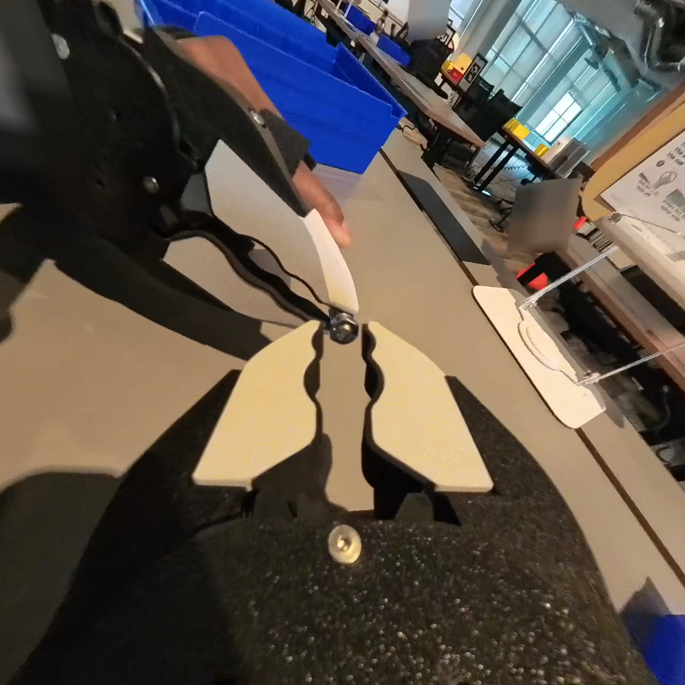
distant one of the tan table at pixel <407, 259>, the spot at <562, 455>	the tan table at pixel <407, 259>
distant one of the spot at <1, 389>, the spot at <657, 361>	the spot at <657, 361>
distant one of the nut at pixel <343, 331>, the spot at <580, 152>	the spot at <580, 152>
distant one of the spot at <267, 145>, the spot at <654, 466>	the spot at <654, 466>
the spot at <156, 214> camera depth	0.127 m
